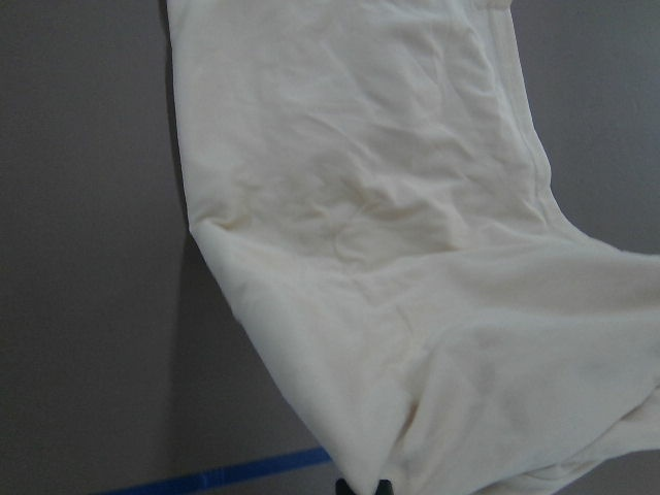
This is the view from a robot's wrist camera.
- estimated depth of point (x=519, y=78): 41.2 cm
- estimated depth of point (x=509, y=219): 38.0 cm
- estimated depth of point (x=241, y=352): 29.7 cm
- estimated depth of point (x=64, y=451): 25.8 cm
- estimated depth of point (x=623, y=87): 46.5 cm
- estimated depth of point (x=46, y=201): 27.4 cm
